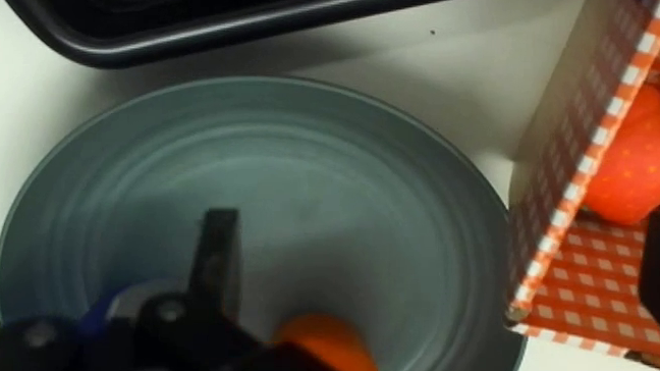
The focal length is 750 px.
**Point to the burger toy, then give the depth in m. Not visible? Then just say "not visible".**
not visible

**What depth would a depth sensor at the camera report for pixel (220, 152)?**
0.347 m

**I want to know how far the black oven tray @ (209, 29) is from the camera. Not visible? Then just say "not visible".**
0.299 m

**Give a pixel on the grey plate, and its distance along the optical axis in m. Not visible? Then just say "not visible".**
(270, 128), 0.338 m

